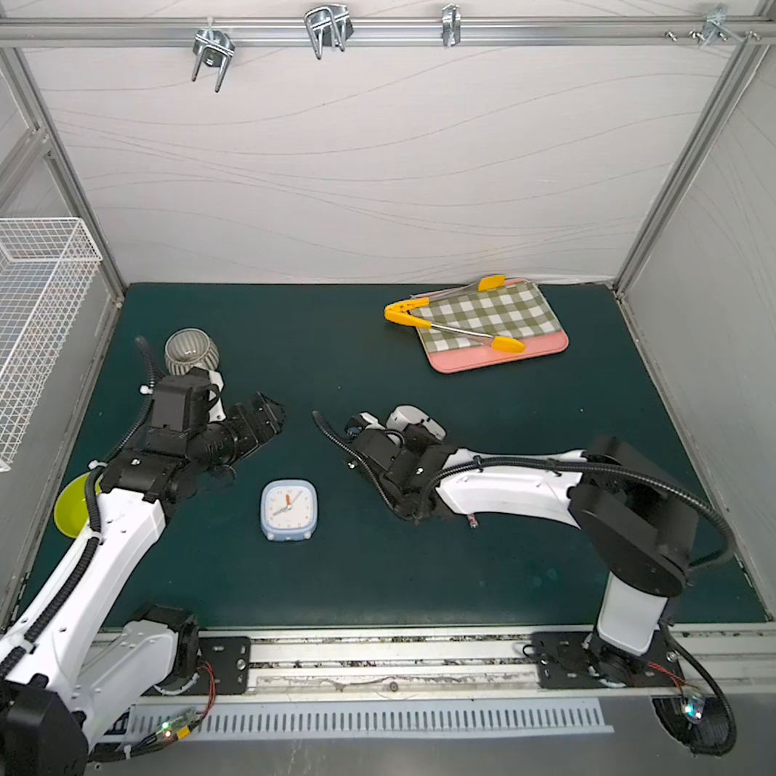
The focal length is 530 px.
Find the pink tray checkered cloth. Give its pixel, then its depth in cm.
(469, 328), 115.4 cm
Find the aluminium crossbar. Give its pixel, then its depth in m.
(338, 27), 0.758 m
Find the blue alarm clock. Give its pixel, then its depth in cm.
(290, 507), 86.6 cm
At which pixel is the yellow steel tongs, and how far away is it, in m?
(397, 312), 1.156 m
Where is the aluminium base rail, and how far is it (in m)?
(736, 660), 0.772 m
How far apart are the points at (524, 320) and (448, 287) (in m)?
0.184
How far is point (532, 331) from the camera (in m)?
1.143
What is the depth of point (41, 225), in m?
0.774
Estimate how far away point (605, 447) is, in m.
0.516
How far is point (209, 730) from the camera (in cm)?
70.6
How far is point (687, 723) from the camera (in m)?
0.736
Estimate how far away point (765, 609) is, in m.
0.837
